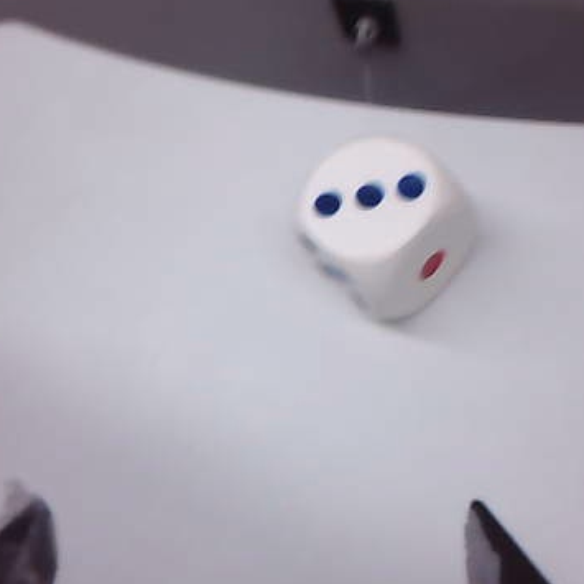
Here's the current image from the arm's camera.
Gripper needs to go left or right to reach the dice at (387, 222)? right
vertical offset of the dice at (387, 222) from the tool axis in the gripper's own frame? down 13.5 centimeters
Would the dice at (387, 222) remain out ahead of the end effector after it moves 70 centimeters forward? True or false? false
